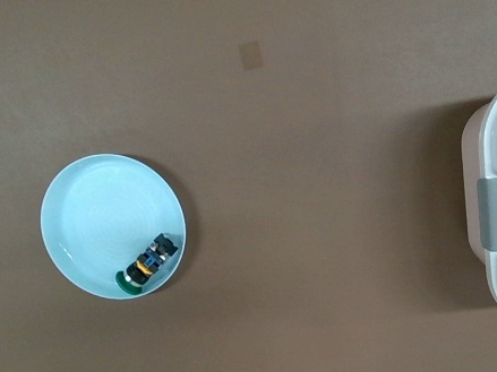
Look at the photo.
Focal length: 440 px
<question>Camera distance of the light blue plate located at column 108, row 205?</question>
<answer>55.8 centimeters</answer>
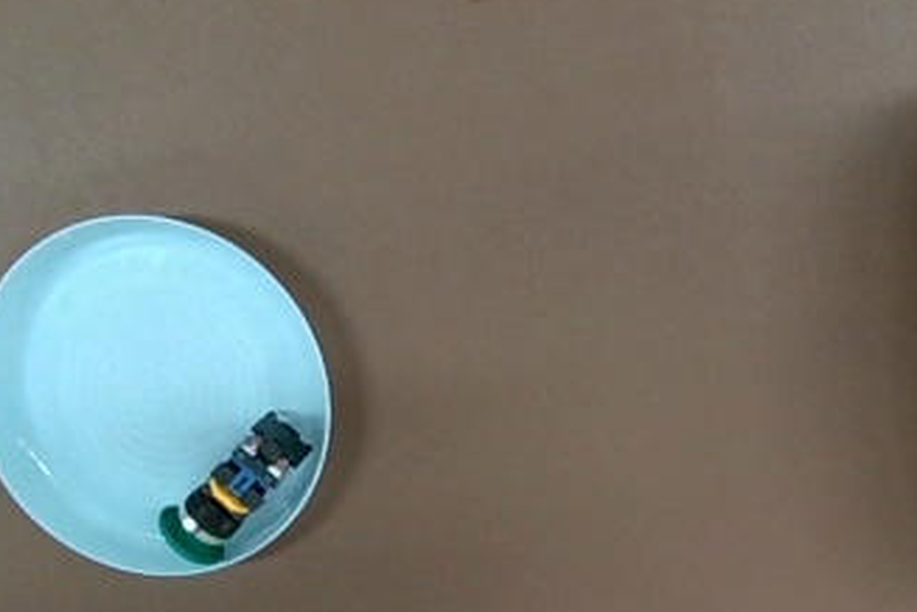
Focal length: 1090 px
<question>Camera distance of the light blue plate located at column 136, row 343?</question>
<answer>55.8 centimeters</answer>
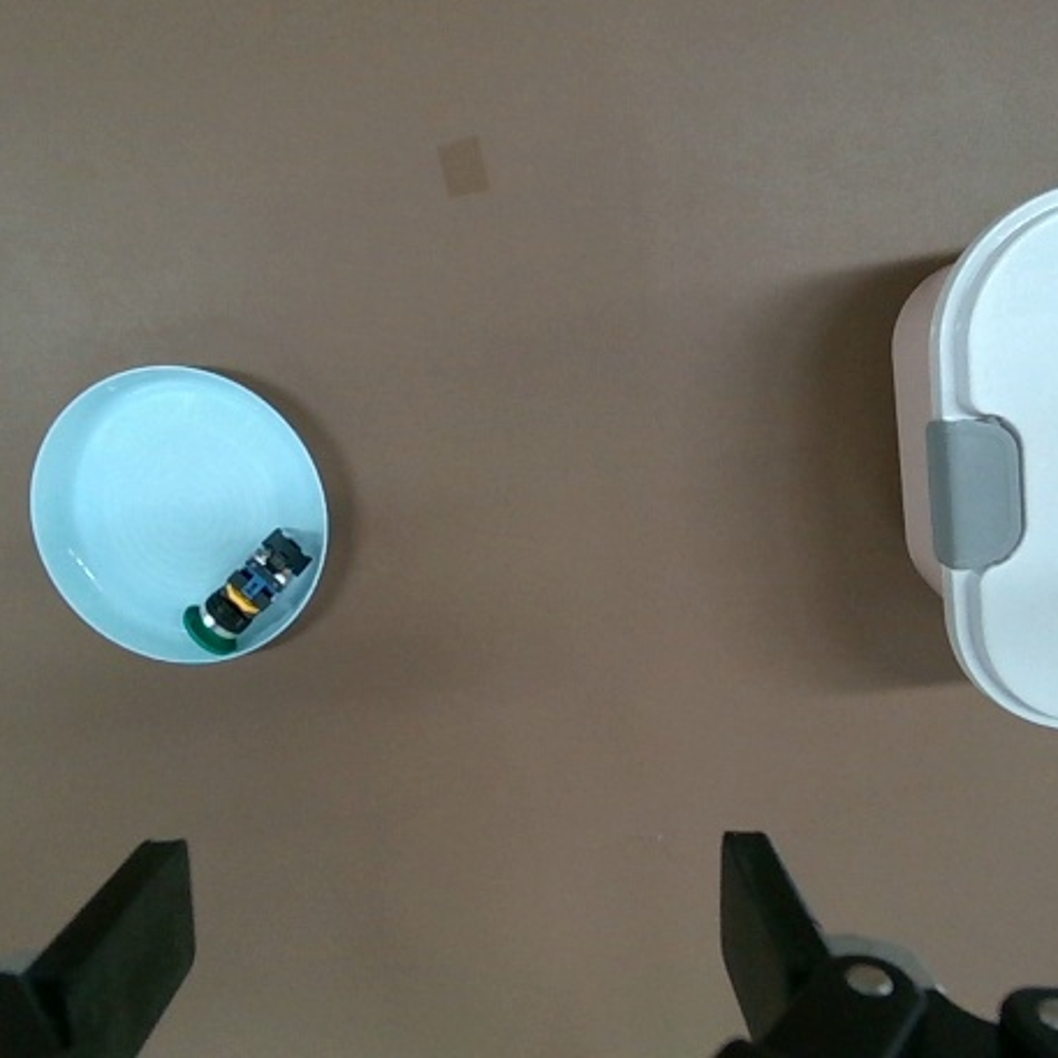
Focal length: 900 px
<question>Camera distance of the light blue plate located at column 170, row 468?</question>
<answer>55.8 centimeters</answer>
